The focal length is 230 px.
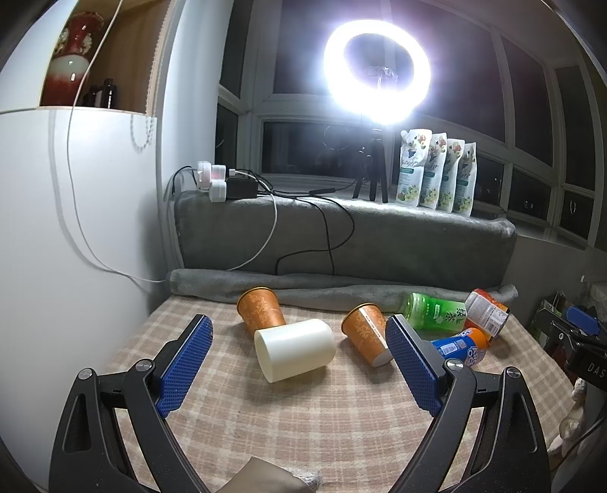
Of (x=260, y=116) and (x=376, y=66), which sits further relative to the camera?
(x=260, y=116)

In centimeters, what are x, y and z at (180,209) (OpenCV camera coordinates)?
(-25.4, -9.2, 45.2)

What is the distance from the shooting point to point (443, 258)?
44.3cm

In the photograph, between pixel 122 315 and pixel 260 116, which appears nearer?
pixel 122 315

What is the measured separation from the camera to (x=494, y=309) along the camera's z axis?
1.006ft

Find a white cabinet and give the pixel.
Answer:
(72, 235)

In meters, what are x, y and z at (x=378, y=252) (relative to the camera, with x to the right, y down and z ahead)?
(0.160, 0.000, 0.452)

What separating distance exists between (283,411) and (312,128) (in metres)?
1.188

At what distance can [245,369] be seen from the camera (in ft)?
0.976

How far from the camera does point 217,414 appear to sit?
0.721 ft

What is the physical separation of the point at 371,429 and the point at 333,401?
0.213 feet

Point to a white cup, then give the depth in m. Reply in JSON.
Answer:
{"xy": [295, 350], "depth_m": 0.267}

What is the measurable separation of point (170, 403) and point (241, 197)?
1.400 feet

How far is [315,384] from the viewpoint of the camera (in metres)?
0.283

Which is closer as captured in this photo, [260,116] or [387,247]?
[387,247]

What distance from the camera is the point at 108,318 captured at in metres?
0.311

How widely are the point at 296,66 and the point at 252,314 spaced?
1.213m

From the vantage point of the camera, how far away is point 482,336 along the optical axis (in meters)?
0.264

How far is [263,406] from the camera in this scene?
242 mm
